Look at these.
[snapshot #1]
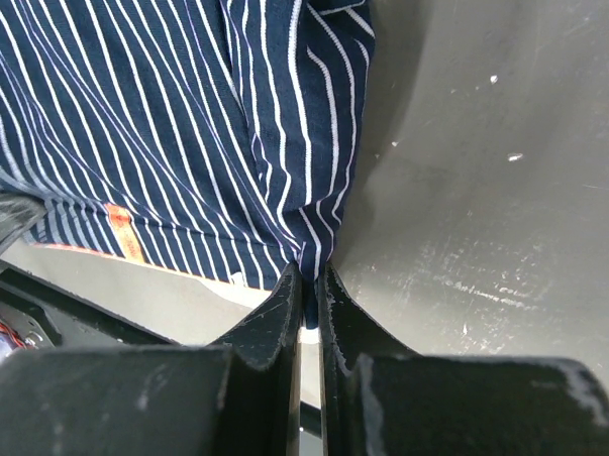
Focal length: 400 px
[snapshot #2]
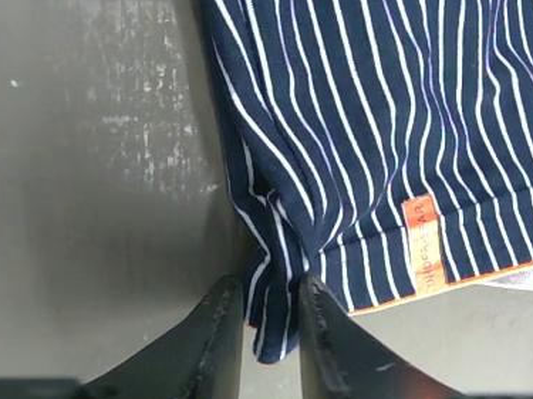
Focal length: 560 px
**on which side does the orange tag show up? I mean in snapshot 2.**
Right

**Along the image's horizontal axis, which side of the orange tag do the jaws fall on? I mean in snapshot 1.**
Right

